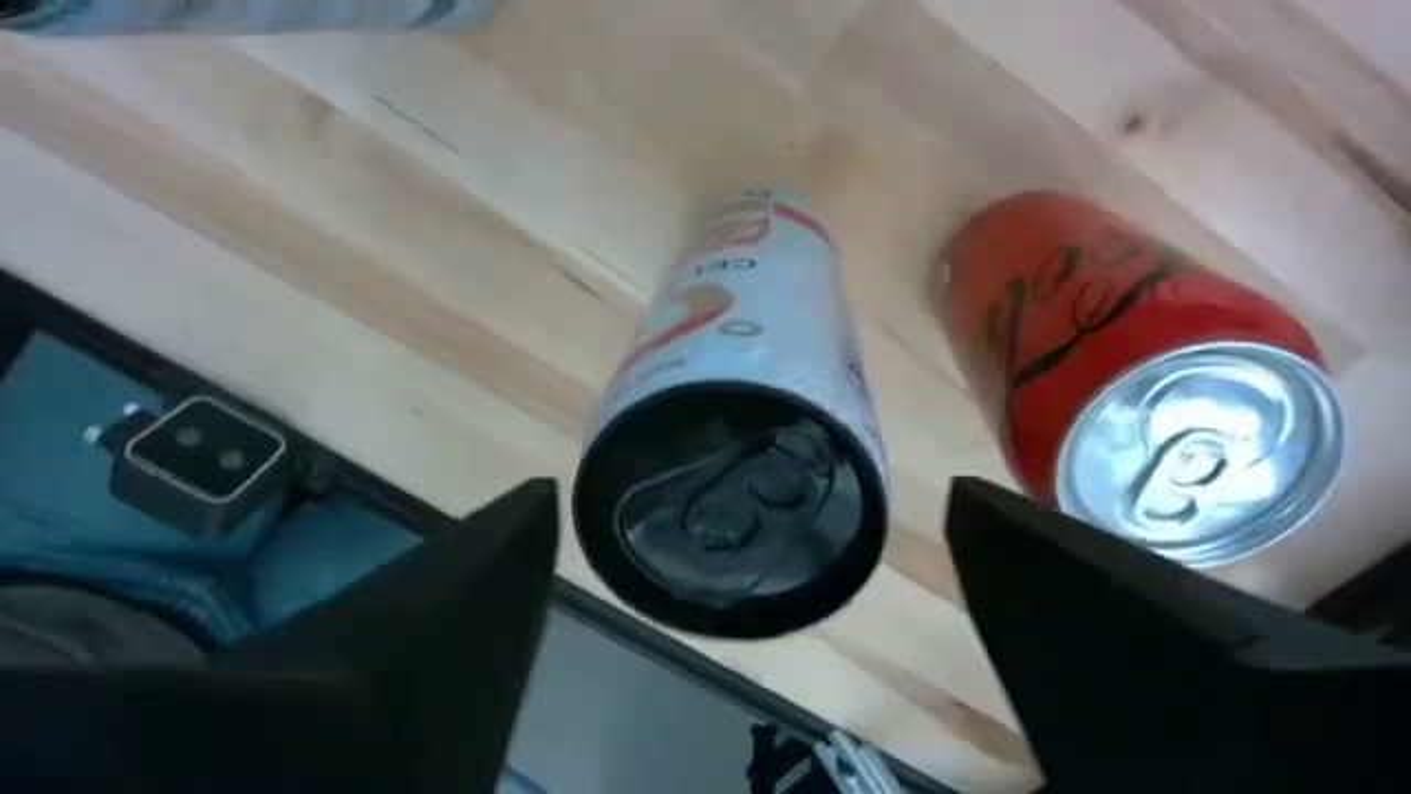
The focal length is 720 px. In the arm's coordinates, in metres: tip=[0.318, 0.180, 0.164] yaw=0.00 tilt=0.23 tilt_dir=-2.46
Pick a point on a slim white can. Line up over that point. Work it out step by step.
Slim white can: pixel (739, 451)
Spot straight below the gripper: (776, 469)
Gap right in the image ≈ -0.006 m
Gap up in the image ≈ 0.003 m
Image right, in the arm's axes = (cos(yaw), sin(yaw)) = (cos(0.00), sin(0.00)) = (1.000, 0.000)
Image up, in the arm's axes = (-sin(yaw), cos(yaw)) = (0.000, 1.000)
Move = gap right * image right + gap up * image up = -0.006 * (1.000, 0.000) + 0.003 * (0.000, 1.000) = (-0.006, 0.003) m
Target = tip + move = (0.318, 0.180) + (-0.006, 0.003) = (0.312, 0.183) m
Length of the move = sqrt((-0.006)^2 + 0.003^2) = 0.007 m
Lined up already (within 0.02 m)? 0.007 < 0.02, so yes
